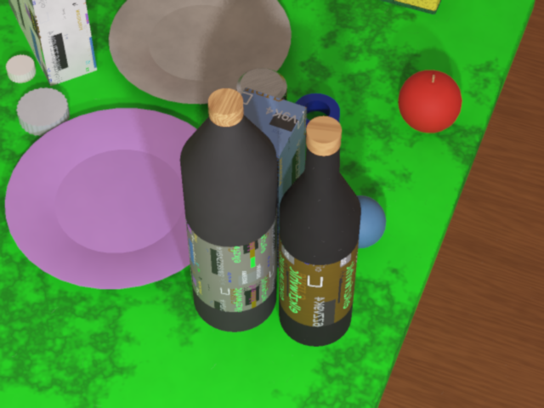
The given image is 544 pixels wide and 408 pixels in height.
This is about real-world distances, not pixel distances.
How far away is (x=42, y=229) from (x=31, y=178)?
0.234 feet

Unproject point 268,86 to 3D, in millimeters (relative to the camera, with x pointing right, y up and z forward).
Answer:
(-4, 124, 1331)

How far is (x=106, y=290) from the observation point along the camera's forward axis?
1.339 metres

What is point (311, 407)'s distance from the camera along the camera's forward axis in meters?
1.256

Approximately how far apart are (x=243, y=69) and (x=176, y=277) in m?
0.301

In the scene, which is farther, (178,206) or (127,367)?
(178,206)

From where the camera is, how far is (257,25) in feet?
5.115

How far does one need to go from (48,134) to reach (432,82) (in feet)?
1.445

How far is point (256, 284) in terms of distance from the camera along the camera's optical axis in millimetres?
1247

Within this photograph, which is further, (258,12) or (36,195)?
(258,12)

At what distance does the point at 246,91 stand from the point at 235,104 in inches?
6.74

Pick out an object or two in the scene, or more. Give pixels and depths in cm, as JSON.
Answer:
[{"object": "cap", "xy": [20, 69], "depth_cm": 151.0}]

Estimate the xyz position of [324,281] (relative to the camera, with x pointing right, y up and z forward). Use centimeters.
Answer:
(5.0, -7.4, 120.0)

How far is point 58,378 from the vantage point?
1.276 meters

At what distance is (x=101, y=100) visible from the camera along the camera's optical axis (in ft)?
4.913

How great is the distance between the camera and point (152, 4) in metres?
1.577

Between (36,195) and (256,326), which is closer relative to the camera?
(256,326)

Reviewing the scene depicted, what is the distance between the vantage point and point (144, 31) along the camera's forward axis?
5.103 ft
